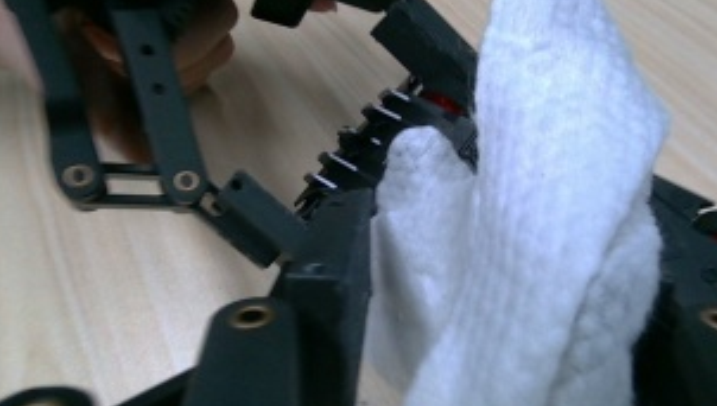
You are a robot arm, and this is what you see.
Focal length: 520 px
Q: Camera distance of the spot at (172, 347) in inches? Reply in plain English.
A: By my estimate, the spot at (172, 347) is 6.4 inches from the camera.
Q: Straight-line distance, the spot at (58, 141) to the spot at (74, 400) in inches? Reply in plain English.
A: Between the spot at (58, 141) and the spot at (74, 400), the distance is 3.1 inches.
Q: Distance from the spot at (103, 13) to the spot at (172, 347) in inches? Reply in plain English.
A: The real-world distance between the spot at (172, 347) and the spot at (103, 13) is approximately 3.8 inches.
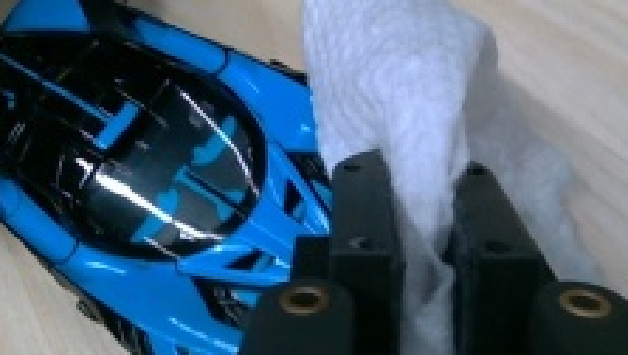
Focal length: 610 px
Q: Camera distance of the white wipe at (390, 66) in inches? Reply in plain English.
A: By my estimate, the white wipe at (390, 66) is 3.9 inches from the camera.
Q: Straight-line distance, the white wipe at (390, 66) to the spot at (316, 238) in inches? Reply in plain English.
A: Between the white wipe at (390, 66) and the spot at (316, 238), the distance is 1.2 inches.
Q: Distance from the spot at (142, 336) to the spot at (54, 94) in inches? Reply in plain English.
A: The real-world distance between the spot at (54, 94) and the spot at (142, 336) is approximately 2.6 inches.
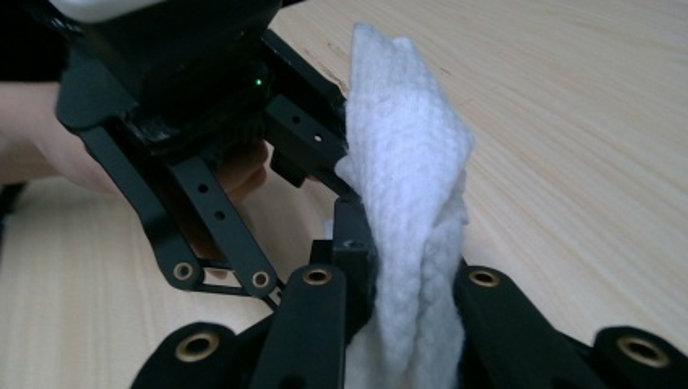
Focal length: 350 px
Q: Camera distance of the white wipe at (411, 201) in inches? Reply in plain English.
A: By my estimate, the white wipe at (411, 201) is 3.1 inches from the camera.
Q: Straight-line distance, the white wipe at (411, 201) to the spot at (193, 286) in inches? Reply in plain English.
A: Between the white wipe at (411, 201) and the spot at (193, 286), the distance is 2.7 inches.
Q: Distance from the spot at (333, 274) to the spot at (354, 218) in inches? Reply in plain English.
A: The real-world distance between the spot at (354, 218) and the spot at (333, 274) is approximately 0.8 inches.
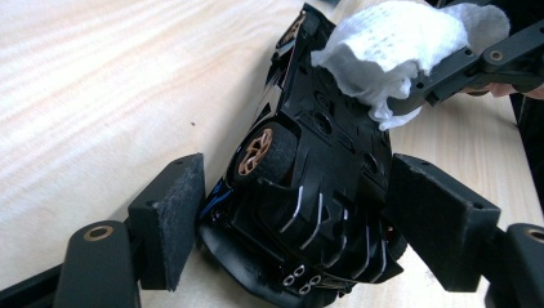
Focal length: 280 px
Q: Camera distance of the black toy car at (321, 168) in inches? Reply in plain English.
A: By my estimate, the black toy car at (321, 168) is 3.2 inches from the camera.
Q: Straight-line distance, the black toy car at (321, 168) to the spot at (83, 199) in inches? Reply in plain English.
A: Between the black toy car at (321, 168) and the spot at (83, 199), the distance is 3.2 inches.
Q: Distance from the spot at (469, 241) to the spot at (530, 175) in inches? Reply in plain English.
A: The real-world distance between the spot at (530, 175) and the spot at (469, 241) is approximately 9.9 inches.
